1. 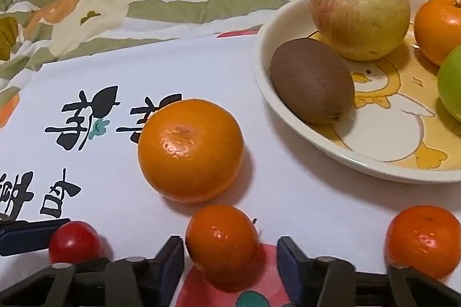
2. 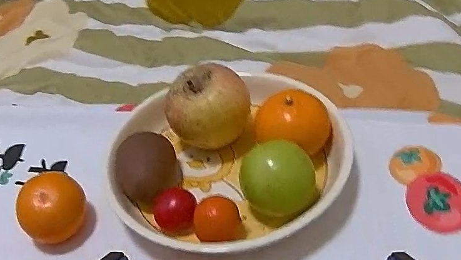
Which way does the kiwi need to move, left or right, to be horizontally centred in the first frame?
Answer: Left.
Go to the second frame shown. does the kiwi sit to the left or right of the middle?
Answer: Left.
